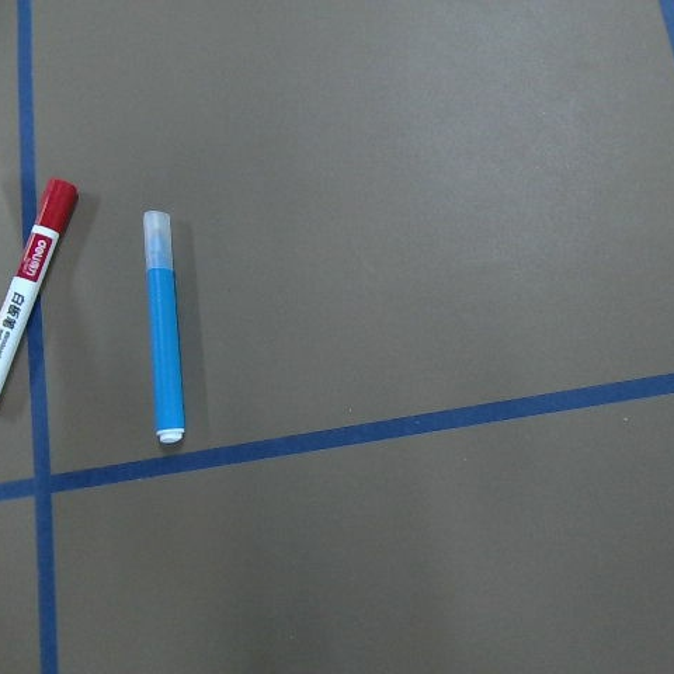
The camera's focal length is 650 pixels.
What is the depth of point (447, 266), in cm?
35.9
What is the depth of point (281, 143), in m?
0.388
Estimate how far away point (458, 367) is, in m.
0.346
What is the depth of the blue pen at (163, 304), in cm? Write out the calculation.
Physical size ≈ 13.6 cm
Edges: (158, 210), (171, 444)
Size in the image = √((171 - 158)² + (444 - 210)²) = 234 px
Depth = focal length · physical size / size in the image = 650 · 13.6 / 234 = 37.8 cm
